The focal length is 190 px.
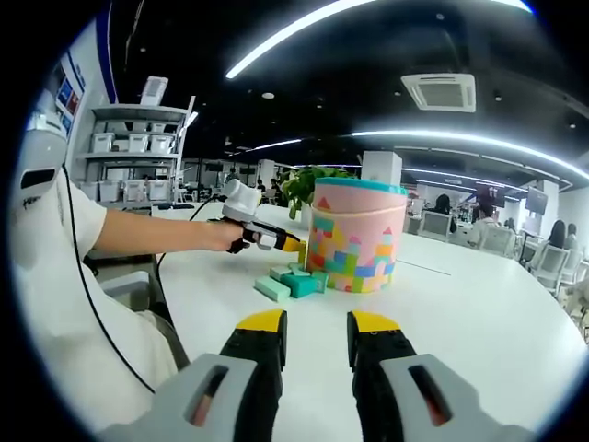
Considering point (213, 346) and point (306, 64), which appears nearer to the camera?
point (213, 346)

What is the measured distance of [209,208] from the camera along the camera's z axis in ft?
4.073

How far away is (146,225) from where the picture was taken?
274 mm

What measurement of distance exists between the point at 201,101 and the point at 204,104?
13.2 centimetres

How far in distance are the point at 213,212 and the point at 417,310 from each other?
116.9 centimetres

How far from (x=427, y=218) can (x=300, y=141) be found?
3859mm

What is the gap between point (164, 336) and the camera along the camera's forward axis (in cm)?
20.7

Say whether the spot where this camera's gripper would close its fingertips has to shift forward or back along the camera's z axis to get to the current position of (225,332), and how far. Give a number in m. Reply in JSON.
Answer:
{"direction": "forward", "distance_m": 0.066}

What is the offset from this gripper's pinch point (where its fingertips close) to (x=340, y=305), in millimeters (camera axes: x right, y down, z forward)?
(40, 76, 166)

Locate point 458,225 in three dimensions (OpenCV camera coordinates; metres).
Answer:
(2.489, 0.008, 2.522)

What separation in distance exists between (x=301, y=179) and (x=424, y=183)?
5817 mm

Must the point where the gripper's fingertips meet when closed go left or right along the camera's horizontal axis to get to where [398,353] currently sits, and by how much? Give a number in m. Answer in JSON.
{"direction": "right", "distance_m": 0.028}

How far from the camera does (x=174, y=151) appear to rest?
1.850 metres

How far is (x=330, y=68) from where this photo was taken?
2.012m

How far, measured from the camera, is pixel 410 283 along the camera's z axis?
1.283 feet

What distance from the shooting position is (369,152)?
505.1 centimetres

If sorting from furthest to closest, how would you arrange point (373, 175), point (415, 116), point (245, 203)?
point (373, 175)
point (415, 116)
point (245, 203)

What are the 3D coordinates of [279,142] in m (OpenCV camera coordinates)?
(-0.834, -2.289, 4.985)

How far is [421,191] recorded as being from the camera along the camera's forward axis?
5175 mm

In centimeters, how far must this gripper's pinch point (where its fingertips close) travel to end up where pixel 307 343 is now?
11.4

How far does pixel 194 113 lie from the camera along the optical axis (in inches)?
130.80

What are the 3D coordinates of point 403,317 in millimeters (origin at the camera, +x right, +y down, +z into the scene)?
(150, 148, 257)

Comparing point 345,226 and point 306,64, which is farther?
point 306,64

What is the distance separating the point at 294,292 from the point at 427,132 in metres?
4.231

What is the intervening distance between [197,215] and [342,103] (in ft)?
10.454

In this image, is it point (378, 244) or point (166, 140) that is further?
point (166, 140)

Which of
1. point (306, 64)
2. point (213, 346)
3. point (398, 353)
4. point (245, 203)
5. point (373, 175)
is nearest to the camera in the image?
point (398, 353)
